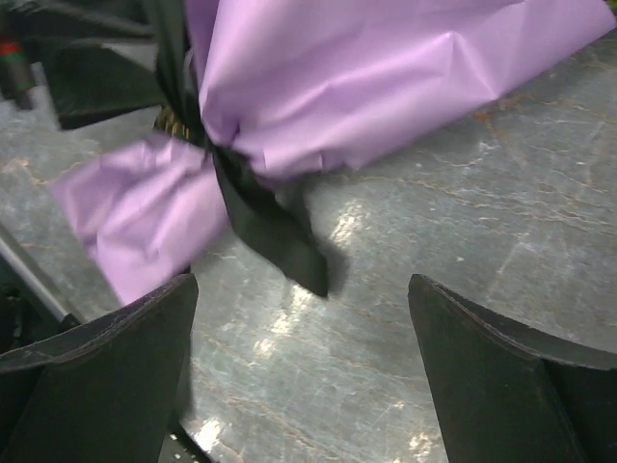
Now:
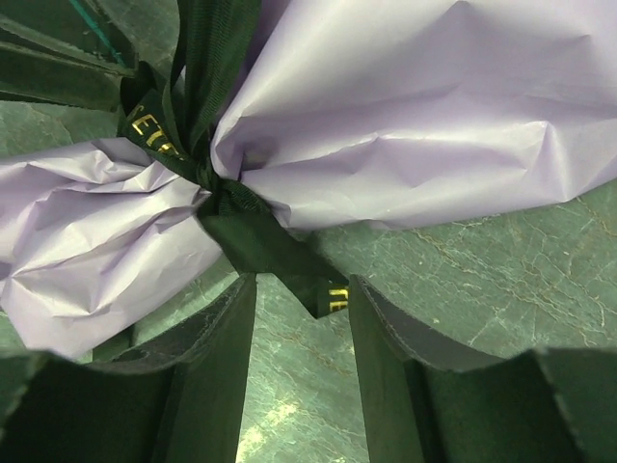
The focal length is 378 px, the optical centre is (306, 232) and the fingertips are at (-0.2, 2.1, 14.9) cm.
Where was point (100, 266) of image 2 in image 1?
[149, 224]
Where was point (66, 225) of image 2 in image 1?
[126, 199]
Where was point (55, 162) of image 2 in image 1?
[118, 159]
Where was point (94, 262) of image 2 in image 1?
[145, 221]
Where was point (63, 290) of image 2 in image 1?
[128, 244]
